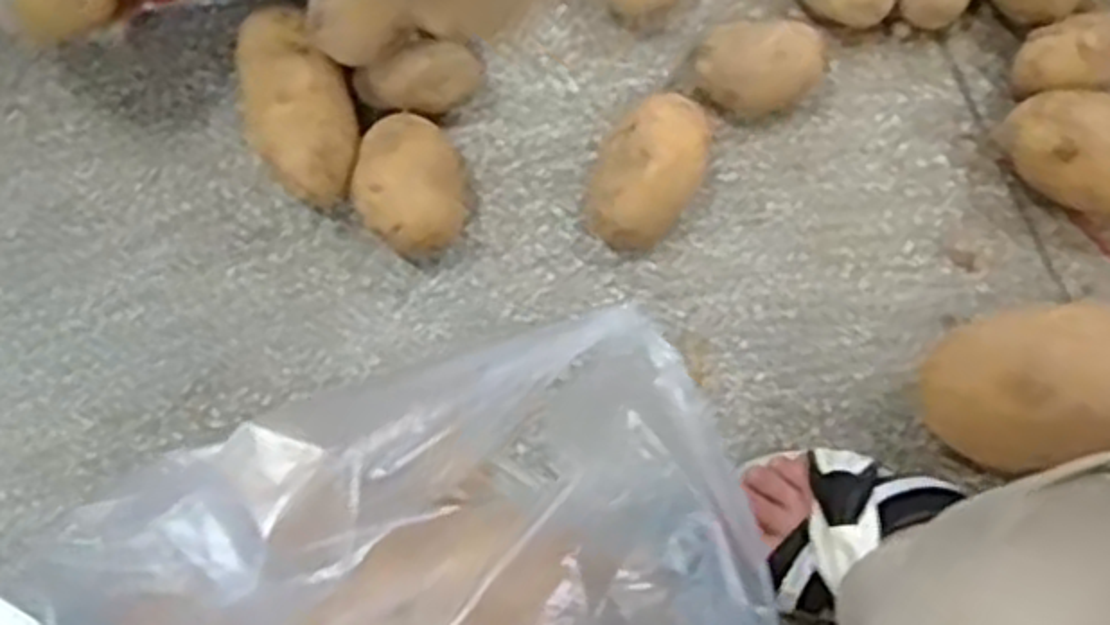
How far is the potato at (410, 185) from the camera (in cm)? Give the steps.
Endpoints: (410, 113), (410, 258)
Actual size ≈ 9.4 cm
Size in pixels = 258 − 113 = 145 px
Focal length ≈ 1140 px
Depth = focal length × actual size / size in pixels = 1140 × 9.4 / 145 = 73.9 cm
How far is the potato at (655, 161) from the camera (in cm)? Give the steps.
Endpoints: (697, 102), (603, 241)
Actual size ≈ 10.7 cm
Size in pixels = √((697 − 603)² + (241 − 102)²) = 168 px
Depth = focal length × actual size / size in pixels = 1140 × 10.7 / 168 = 72.6 cm
